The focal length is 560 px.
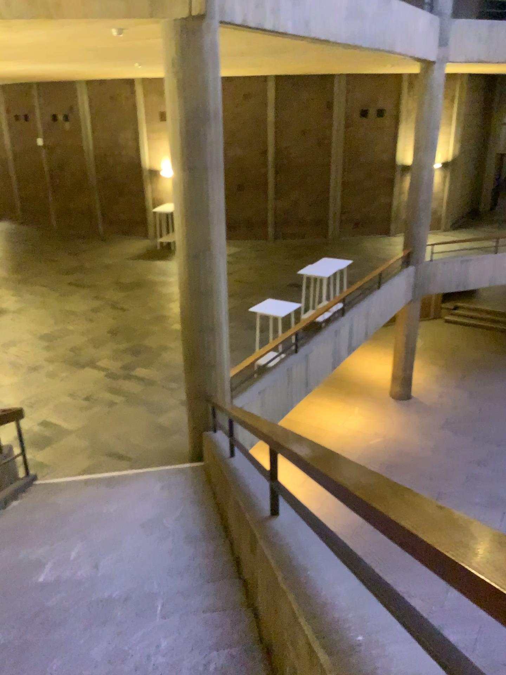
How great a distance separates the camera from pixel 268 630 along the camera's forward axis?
6.53ft

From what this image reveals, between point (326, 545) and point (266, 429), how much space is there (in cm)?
50

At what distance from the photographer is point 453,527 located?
0.88 metres

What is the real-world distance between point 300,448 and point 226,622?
1.13m

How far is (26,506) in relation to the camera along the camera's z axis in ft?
15.9

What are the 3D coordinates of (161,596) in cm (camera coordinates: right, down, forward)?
(-46, 135, 286)

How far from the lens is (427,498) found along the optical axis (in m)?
1.06

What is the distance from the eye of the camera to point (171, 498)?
472 cm

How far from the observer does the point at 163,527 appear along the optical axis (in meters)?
3.95

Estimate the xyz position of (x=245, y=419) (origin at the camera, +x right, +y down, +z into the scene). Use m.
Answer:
(-0.03, 0.41, 2.63)

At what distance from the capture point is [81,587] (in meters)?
3.02

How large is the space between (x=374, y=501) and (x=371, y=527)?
0.14 meters

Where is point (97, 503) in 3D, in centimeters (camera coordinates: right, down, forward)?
(-131, 147, 477)

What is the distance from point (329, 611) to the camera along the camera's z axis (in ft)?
5.10

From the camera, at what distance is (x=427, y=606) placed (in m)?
1.04
